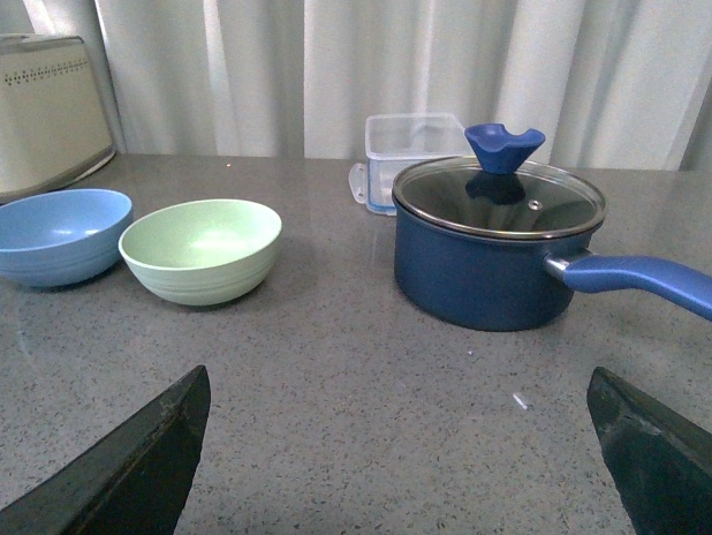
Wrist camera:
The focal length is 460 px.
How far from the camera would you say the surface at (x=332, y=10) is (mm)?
644 mm.
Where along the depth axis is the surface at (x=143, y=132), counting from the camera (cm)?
76.7 cm.
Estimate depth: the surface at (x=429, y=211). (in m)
0.344 m.
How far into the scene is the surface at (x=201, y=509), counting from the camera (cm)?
23.6 cm.
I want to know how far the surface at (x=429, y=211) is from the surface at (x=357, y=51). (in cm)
43.3 cm.
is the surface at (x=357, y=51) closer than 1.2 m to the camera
Yes.
